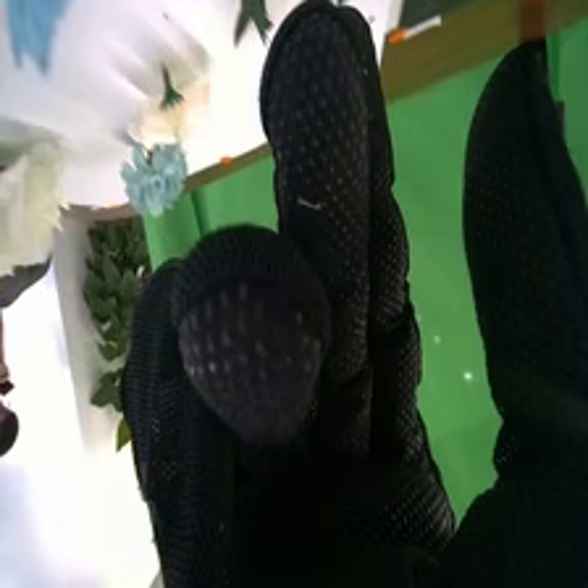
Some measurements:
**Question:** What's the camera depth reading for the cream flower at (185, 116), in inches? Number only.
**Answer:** 7

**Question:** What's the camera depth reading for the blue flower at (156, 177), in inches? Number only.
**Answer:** 8

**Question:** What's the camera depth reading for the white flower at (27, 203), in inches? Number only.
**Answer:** 7

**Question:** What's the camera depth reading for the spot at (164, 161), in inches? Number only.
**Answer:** 8

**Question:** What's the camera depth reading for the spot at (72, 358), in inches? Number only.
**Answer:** 97

